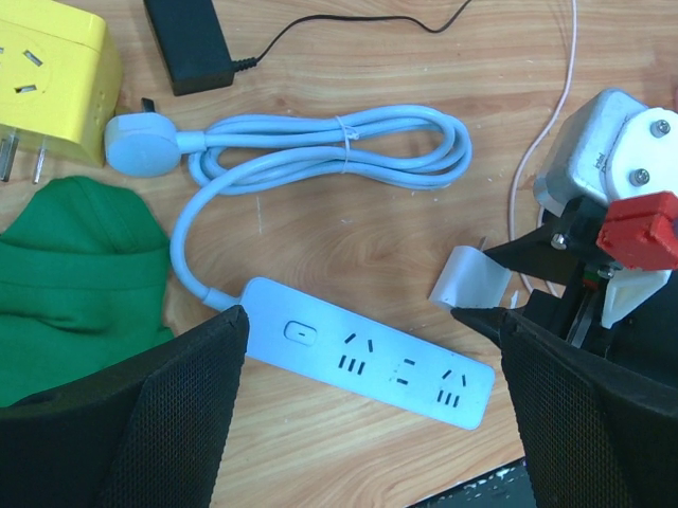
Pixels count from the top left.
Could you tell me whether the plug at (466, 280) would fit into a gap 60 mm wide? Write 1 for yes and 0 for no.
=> 1
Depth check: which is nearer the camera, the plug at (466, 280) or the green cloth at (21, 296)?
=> The green cloth, it seems.
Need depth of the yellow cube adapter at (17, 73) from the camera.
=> Roughly 18.9 cm.
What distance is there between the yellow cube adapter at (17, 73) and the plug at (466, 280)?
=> Close to 25.5 cm.
